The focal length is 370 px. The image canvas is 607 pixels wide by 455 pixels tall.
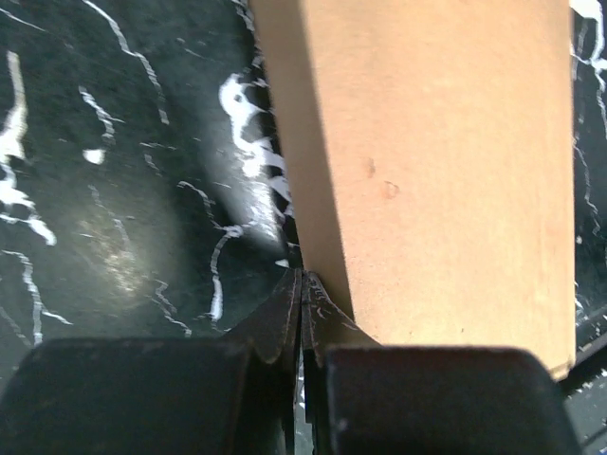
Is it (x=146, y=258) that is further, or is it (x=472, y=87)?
(x=146, y=258)

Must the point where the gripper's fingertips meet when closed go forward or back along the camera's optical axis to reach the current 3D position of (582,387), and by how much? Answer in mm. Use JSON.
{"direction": "forward", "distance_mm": 86}

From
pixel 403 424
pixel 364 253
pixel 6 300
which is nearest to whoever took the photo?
pixel 403 424

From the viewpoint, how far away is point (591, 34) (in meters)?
0.185

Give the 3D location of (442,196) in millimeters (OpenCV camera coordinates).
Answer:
(43, -11, 116)

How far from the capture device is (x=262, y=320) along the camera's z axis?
0.091 m

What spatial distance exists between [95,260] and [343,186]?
3.90 inches

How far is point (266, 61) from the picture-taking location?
0.436 ft

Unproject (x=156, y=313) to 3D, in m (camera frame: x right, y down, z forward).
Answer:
(-0.060, 0.033, 0.150)

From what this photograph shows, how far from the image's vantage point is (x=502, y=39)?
0.115 metres

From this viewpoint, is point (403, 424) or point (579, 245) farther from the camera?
point (579, 245)

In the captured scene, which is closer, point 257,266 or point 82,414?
point 82,414

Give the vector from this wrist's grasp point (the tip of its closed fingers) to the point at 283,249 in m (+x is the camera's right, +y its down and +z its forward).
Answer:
(-0.007, -0.011, 0.011)

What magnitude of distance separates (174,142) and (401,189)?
8.6 cm

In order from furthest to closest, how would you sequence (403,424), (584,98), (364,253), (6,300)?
(584,98)
(6,300)
(364,253)
(403,424)

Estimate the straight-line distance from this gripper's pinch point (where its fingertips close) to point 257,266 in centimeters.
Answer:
2.1

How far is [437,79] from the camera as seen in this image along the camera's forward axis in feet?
0.362

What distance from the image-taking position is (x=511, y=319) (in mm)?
132

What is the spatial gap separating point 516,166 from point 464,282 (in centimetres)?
4.3

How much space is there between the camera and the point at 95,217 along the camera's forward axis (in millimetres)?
137

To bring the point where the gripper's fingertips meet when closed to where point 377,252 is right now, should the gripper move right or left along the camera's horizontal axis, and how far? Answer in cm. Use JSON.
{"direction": "right", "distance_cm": 2.4}

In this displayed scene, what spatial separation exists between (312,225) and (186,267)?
0.188 ft

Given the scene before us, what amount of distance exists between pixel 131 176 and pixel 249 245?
0.053 meters

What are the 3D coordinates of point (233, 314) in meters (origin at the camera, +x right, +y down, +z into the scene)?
(-0.031, 0.036, 0.159)

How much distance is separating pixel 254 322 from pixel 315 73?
0.222 feet

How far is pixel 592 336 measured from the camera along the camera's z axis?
9.15 inches

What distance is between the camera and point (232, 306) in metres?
0.158
